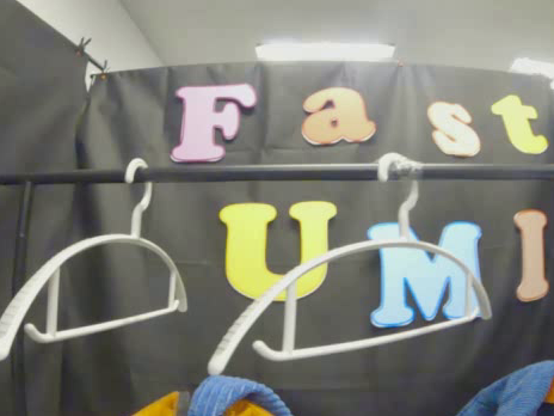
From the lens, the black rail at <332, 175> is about 38.5 cm away.
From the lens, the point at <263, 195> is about 109.7 cm away.
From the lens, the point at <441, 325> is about 39.6 cm away.
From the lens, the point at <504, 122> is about 107.5 cm away.
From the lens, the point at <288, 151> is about 117.1 cm away.
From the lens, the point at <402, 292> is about 92.3 cm away.
